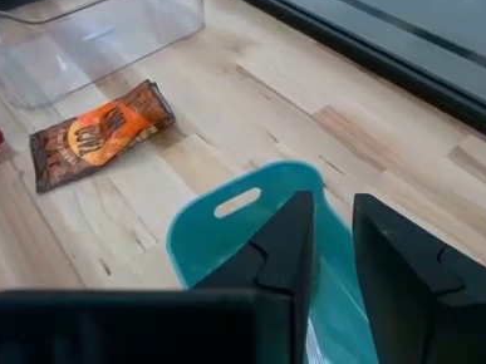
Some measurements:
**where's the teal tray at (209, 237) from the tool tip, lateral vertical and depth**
68mm left, 97mm down, 130mm forward

